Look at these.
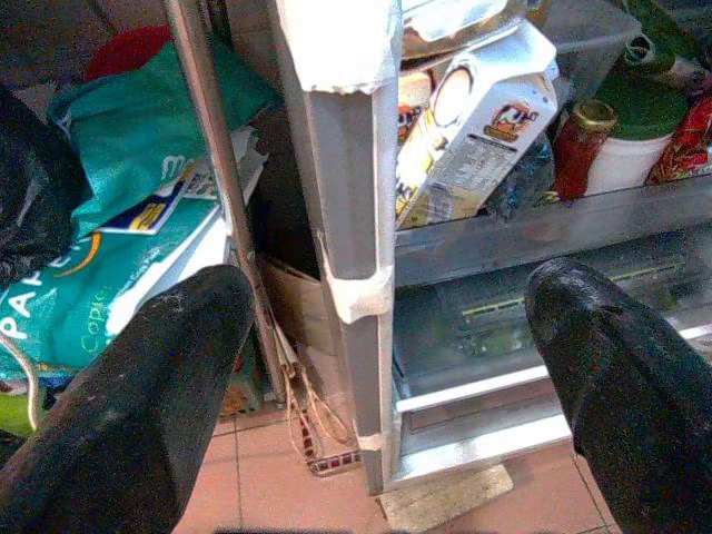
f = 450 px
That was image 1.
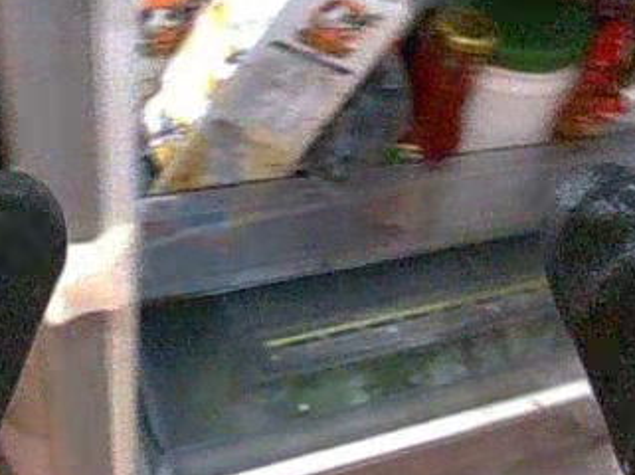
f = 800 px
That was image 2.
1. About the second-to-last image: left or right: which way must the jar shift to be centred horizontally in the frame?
left
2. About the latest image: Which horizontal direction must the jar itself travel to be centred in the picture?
left
